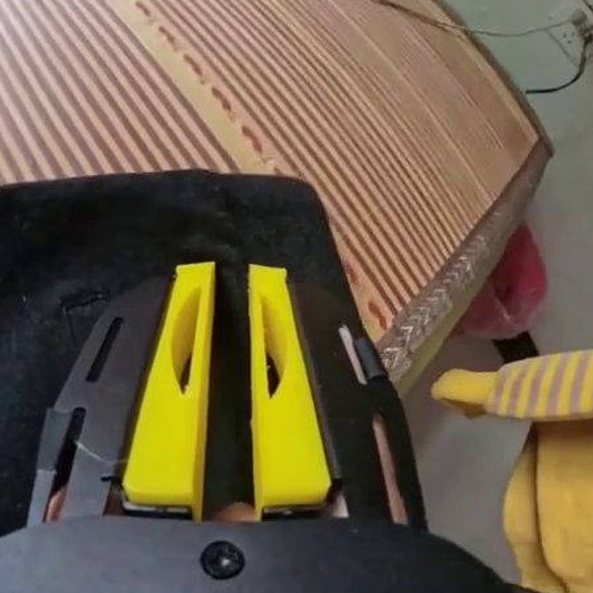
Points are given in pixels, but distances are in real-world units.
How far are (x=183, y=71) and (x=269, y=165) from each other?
0.359ft

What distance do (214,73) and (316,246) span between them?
0.588ft

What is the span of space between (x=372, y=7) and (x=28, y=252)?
509mm

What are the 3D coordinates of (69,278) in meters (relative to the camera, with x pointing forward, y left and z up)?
(0.170, 0.120, 0.009)

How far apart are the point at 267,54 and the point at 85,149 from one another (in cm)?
19.6

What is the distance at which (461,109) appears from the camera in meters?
0.420

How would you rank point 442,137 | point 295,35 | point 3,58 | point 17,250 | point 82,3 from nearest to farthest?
point 17,250, point 3,58, point 82,3, point 295,35, point 442,137

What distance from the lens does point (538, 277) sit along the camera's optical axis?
89.4 cm

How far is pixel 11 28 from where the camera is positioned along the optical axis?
192 mm

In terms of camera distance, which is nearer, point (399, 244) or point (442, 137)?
point (399, 244)

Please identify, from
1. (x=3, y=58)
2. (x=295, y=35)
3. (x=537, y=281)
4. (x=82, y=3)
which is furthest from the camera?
(x=537, y=281)

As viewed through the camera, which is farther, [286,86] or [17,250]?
[286,86]

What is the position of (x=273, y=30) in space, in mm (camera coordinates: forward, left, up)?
(310, 14, 266)

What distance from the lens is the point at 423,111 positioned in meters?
0.379

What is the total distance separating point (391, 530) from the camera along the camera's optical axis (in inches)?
2.05

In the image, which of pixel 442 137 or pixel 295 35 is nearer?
pixel 295 35

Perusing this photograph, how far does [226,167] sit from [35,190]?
135 mm

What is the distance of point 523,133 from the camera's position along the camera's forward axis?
0.491 meters

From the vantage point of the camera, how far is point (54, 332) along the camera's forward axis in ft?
0.533

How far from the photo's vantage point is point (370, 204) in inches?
12.16

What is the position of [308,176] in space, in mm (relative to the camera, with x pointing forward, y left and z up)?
(285, -11, 95)

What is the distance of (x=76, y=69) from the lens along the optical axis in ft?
0.701

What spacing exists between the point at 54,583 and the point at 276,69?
362 mm
